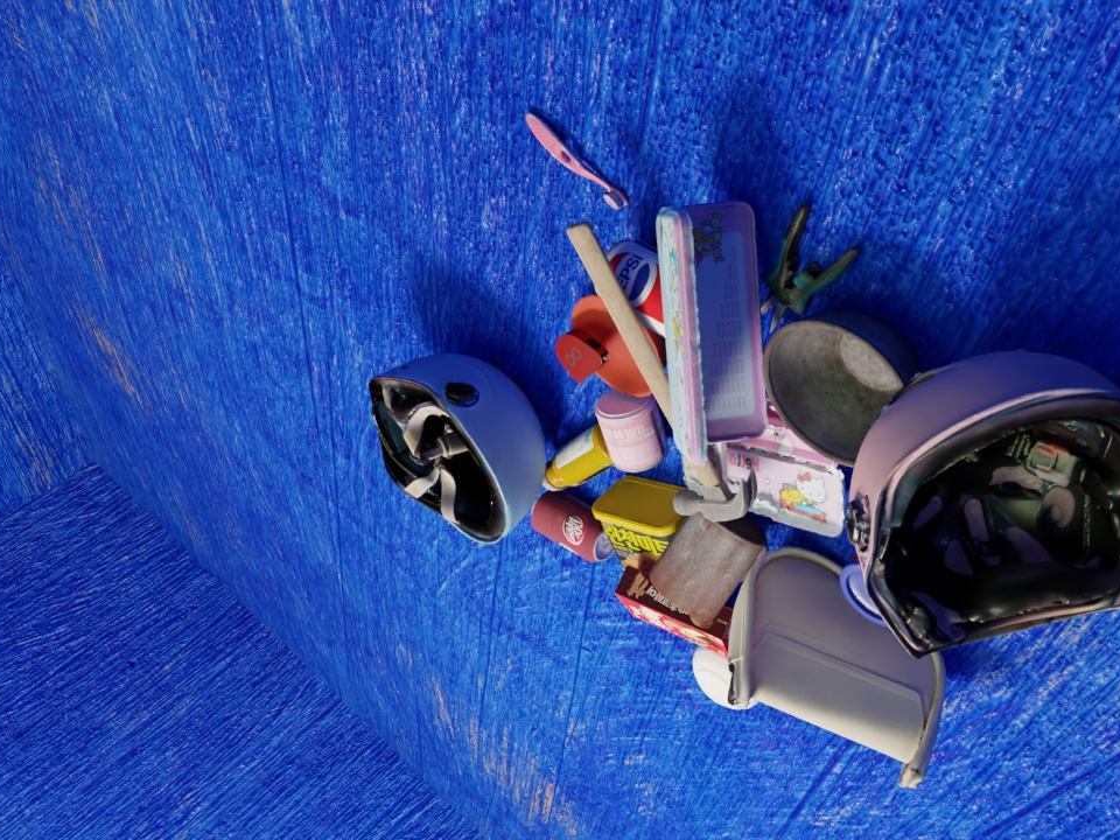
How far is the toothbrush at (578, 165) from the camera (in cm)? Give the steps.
Edge pixels: (525, 117), (624, 206)
True size parallel to the image plane ≈ 12.8 cm
Size in the image = √((624 - 525)² + (206 - 117)²) = 133 px
Focal length ≈ 1070 px
Depth = focal length × true size / size in the image = 1070 × 12.8 / 133 = 103.0 cm
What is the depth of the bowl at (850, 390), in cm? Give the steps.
Edge pixels: (877, 319), (797, 437)
True size parallel to the image plane ≈ 12.0 cm
Size in the image = √((877 - 797)² + (437 - 319)²) = 143 px
Depth = focal length × true size / size in the image = 1070 × 12.0 / 143 = 89.8 cm
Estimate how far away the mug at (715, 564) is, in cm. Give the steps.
Edge pixels: (746, 517), (679, 611)
True size parallel to the image plane ≈ 12.6 cm
Size in the image = √((746 - 679)² + (611 - 517)²) = 115 px
Depth = focal length × true size / size in the image = 1070 × 12.6 / 115 = 117.2 cm
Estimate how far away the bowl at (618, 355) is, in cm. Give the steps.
Edge pixels: (572, 310), (664, 367)
True size parallel to the image plane ≈ 11.2 cm
Size in the image = √((664 - 572)² + (367 - 310)²) = 108 px
Depth = focal length × true size / size in the image = 1070 × 11.2 / 108 = 111.0 cm
